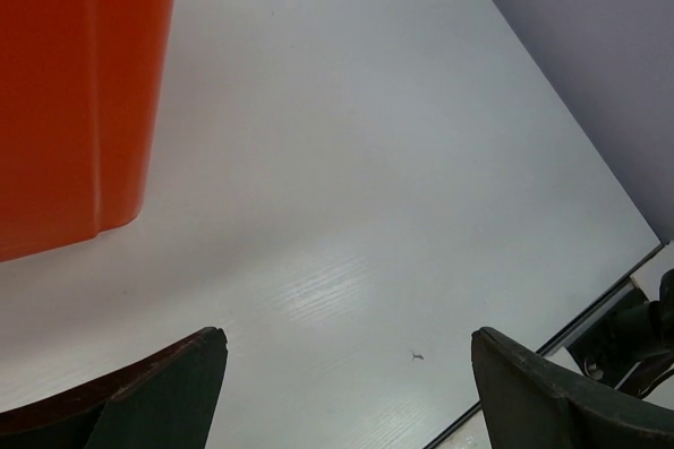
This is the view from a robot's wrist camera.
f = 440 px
Question: how far left or right do the fingers have to go to be in line with the orange bottle at column 82, row 61
Use a full sentence.
Answer: Lining my fingers up with the orange bottle at column 82, row 61 takes a sideways move of 12.0 centimetres left.

Question: How far is it, along the gripper's heading, from the fingertips to the orange bottle at column 82, row 61? Use a full sentence.
Answer: Ignoring sideways offset, the orange bottle at column 82, row 61 is ahead of the fingertips along the gripper's pointing direction by 11.7 centimetres.

